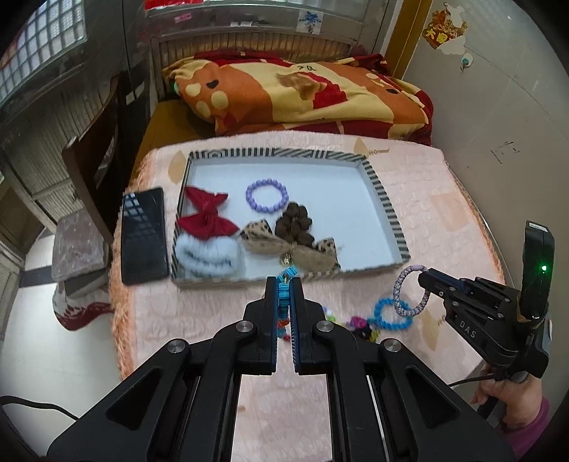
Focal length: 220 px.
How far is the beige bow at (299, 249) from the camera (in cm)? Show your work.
Physical span ~ 13.0 cm
Edge pixels: (240, 233), (336, 259)
Span in the image = sqrt((336 - 240)**2 + (259 - 233)**2) = 99 px
Distance = focal length * physical span / span in the image = 220 * 13.0 / 99 = 28.9 cm
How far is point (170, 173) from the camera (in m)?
0.34
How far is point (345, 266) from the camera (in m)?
0.30
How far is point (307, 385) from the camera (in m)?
0.22
